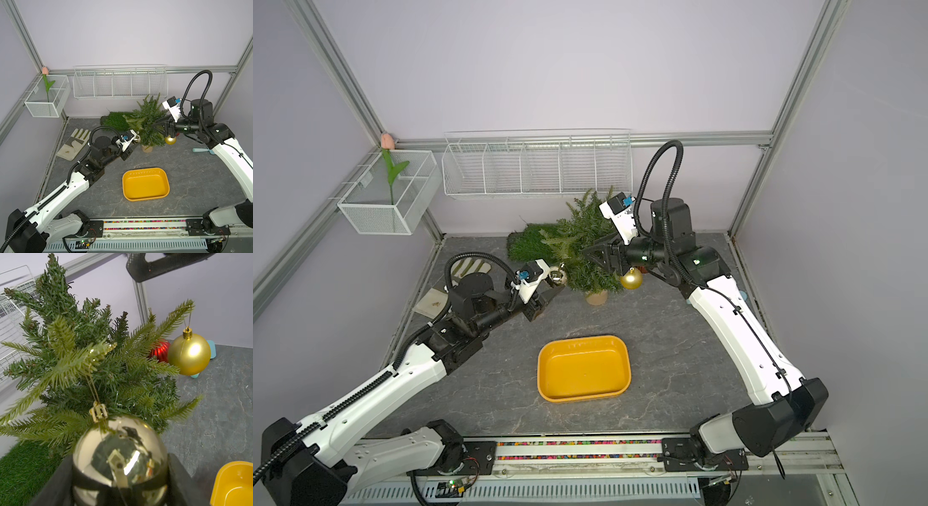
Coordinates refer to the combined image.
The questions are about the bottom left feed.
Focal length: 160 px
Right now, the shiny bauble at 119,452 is 28 mm from the gripper tips.
